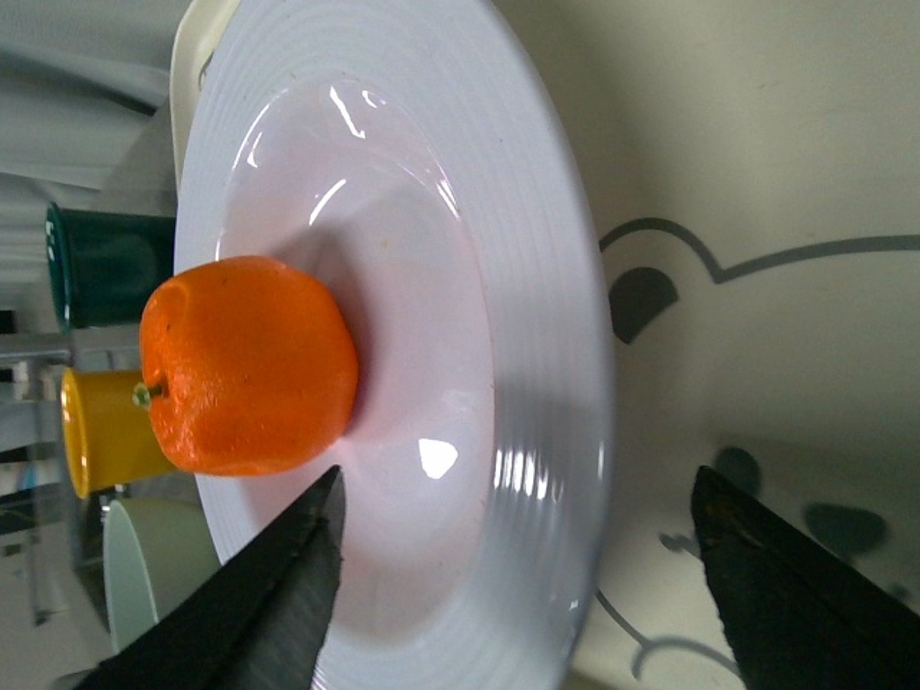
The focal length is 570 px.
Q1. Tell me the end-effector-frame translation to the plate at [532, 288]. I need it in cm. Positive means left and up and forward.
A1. (-0.5, +2.9, +1.8)

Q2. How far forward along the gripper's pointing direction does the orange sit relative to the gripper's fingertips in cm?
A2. 6.1

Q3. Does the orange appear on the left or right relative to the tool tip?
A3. left

